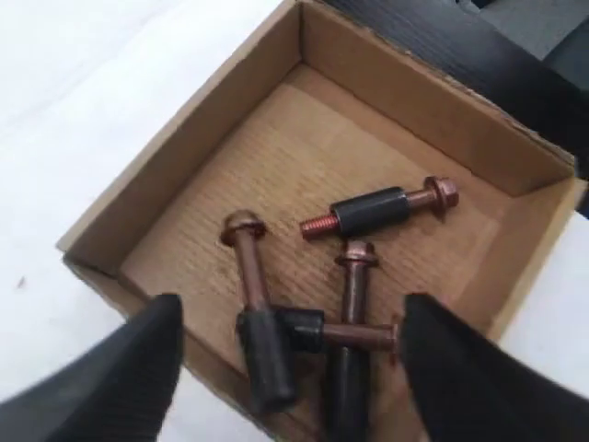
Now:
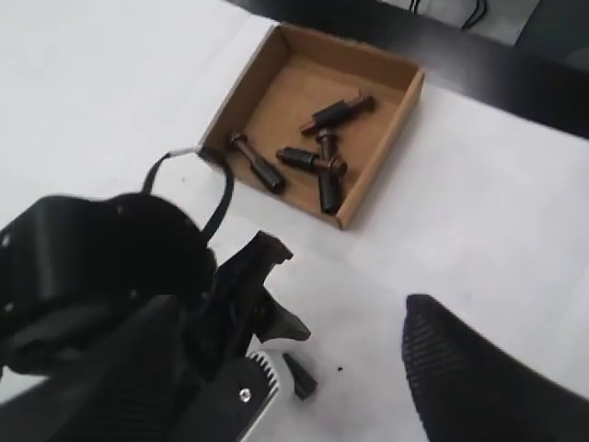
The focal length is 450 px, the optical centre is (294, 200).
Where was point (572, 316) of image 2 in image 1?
out of view
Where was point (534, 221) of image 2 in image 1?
out of view
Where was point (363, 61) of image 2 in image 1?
[452, 123]
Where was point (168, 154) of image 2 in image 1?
out of view
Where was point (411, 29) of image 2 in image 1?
[516, 81]
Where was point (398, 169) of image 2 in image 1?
hidden
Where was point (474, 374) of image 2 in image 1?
on the gripper
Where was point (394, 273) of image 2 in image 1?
out of view
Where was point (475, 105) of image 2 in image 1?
out of view
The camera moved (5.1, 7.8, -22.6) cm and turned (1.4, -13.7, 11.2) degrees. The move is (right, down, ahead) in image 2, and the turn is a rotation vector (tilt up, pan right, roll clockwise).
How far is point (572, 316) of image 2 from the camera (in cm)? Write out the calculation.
Match in image 1: out of view, so can't triangulate
Estimated depth ~ 32.7 cm
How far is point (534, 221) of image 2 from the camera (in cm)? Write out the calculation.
Match in image 1: out of view, so can't triangulate
Estimated depth ~ 35.6 cm
